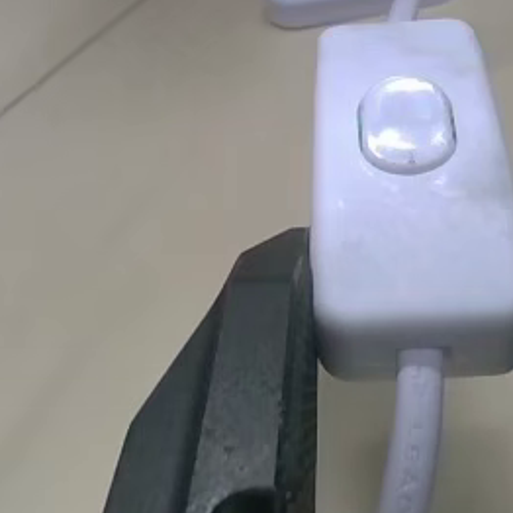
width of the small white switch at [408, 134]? About 11 millimetres.
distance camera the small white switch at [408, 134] About 90 millimetres.
